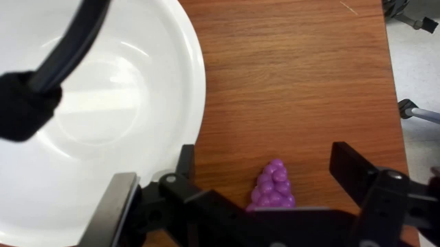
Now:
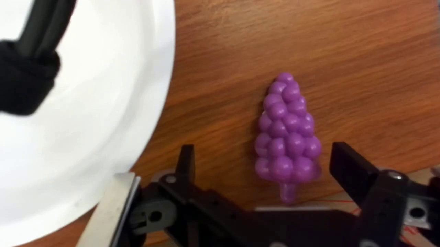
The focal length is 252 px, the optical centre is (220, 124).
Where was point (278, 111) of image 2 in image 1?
[267, 186]
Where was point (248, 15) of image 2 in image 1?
[256, 112]
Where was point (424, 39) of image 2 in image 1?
[389, 153]
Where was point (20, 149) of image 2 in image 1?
[67, 177]
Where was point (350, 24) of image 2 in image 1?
[331, 131]
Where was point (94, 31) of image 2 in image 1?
[146, 103]
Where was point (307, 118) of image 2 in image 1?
[289, 196]
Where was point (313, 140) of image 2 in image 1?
hidden
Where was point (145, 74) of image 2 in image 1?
[176, 142]
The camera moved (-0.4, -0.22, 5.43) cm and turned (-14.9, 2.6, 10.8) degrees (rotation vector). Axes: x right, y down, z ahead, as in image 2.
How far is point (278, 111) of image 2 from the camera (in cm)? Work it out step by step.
Same point in image 1: (267, 186)
Lens distortion: small
With the camera's turn undone = (267, 186) rotated by (14.9, -2.6, -10.8) degrees = (259, 111)
Parallax in x = 259 - 278 = -19 px
Pixels from centre = 259 - 220 = 39 px
Depth = (focal length * move right - pixels from centre * move ahead) / parallax = (252 * (-0.4) - 39 * 5.43) / (-19) = (-100.8 - 211.77) / (-19) = -312.57 / (-19) = 16.5 cm
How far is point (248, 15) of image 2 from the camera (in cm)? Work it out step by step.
Same point in image 1: (256, 112)
Lens distortion: small
With the camera's turn undone = (256, 112) rotated by (14.9, -2.6, -10.8) degrees = (237, 39)
Parallax in y = 39 - 15 = 24 px
Pixels from centre = 39 - 124 = -85 px
Depth = (focal length * move down - pixels from centre * move ahead) / parallax = (252 * (-0.22) - (-85) * 5.43) / 24 = (-55.44 - (-461.55)) / 24 = 406.11 / 24 = 16.9 cm
